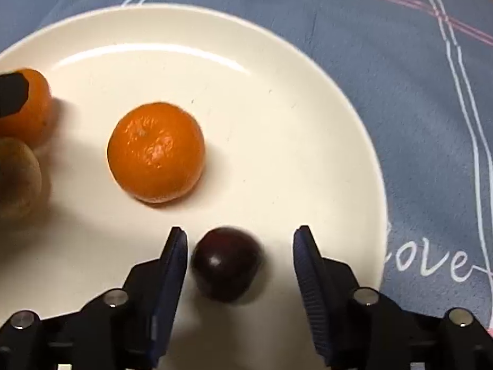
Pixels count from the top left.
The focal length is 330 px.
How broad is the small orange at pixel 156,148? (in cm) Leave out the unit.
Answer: 5
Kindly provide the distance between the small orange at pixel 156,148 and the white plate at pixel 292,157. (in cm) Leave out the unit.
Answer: 8
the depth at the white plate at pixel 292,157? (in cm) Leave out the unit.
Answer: 17
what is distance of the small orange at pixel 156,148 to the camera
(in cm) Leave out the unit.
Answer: 13
